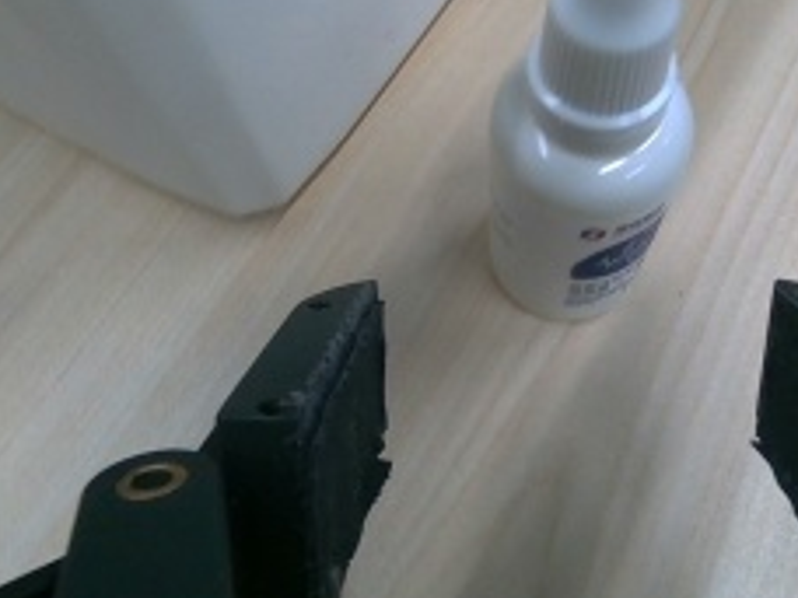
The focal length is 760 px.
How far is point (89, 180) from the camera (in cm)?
16.3
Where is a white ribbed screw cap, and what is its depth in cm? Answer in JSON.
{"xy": [607, 36], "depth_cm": 8.7}
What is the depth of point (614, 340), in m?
0.153
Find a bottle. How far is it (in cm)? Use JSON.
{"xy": [593, 113], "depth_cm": 9.7}
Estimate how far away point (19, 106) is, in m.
0.155
